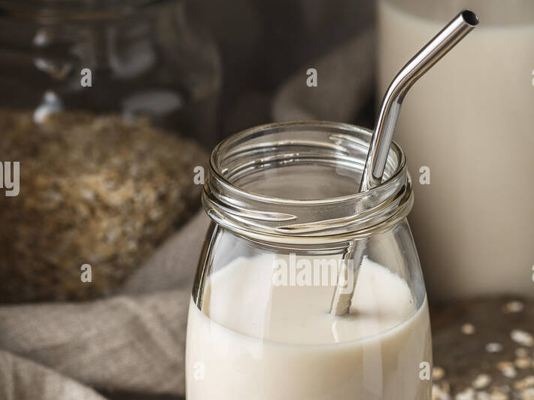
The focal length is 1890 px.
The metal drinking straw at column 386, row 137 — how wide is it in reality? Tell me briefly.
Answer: Around 0.005 meters across.
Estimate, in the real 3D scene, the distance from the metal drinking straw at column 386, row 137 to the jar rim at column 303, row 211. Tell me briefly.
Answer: ~0.032 meters
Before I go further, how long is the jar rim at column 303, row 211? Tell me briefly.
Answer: Around 0.060 meters, longest side.
